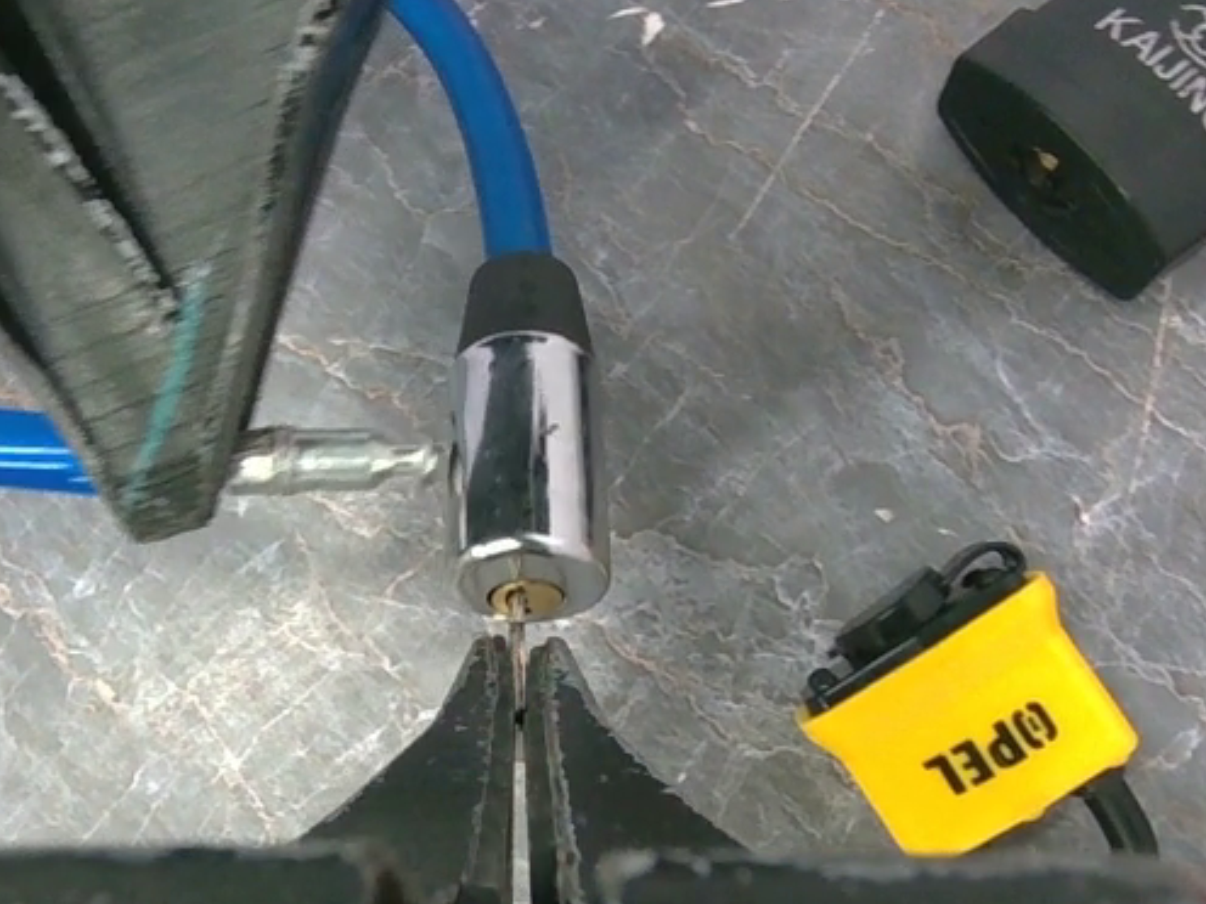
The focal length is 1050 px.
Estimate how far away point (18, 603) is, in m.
0.241
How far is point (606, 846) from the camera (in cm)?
7.8
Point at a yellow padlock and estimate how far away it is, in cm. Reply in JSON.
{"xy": [966, 718], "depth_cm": 17.8}
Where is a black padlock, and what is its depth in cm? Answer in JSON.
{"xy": [1143, 93], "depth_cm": 18.9}
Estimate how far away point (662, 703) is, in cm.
21.4
